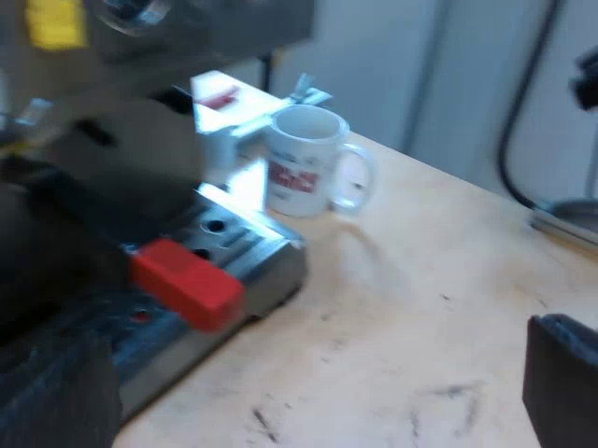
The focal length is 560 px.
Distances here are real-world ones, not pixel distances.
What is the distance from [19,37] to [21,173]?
2.88 inches

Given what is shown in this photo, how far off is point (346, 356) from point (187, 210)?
186 millimetres

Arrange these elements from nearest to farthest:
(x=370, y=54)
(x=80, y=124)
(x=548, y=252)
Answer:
1. (x=80, y=124)
2. (x=548, y=252)
3. (x=370, y=54)

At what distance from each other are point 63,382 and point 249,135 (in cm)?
63.0

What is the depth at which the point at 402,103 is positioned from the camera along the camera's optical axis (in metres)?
1.439

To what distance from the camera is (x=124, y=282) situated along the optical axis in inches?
9.76

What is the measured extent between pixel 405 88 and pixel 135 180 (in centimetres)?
108.1

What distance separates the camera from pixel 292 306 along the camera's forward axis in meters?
0.498

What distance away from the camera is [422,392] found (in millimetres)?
440

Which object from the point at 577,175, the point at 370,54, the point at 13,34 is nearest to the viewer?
the point at 13,34

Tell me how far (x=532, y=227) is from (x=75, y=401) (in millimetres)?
621

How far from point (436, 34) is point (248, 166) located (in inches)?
32.42

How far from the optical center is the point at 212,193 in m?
0.527

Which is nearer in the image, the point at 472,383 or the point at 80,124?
the point at 80,124

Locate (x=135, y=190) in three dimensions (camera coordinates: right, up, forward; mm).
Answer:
(-139, 38, 459)

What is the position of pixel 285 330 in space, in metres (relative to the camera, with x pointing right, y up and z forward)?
(-0.018, -0.078, 0.474)

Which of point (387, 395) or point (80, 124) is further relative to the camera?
point (387, 395)

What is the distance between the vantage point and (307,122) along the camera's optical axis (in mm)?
626

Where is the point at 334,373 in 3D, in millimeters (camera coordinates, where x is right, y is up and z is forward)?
(21, -106, 443)

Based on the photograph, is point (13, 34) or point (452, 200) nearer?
point (13, 34)

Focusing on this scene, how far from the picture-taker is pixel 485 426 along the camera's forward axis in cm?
42.3

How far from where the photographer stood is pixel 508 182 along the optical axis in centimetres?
138.9

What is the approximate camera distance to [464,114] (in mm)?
1374
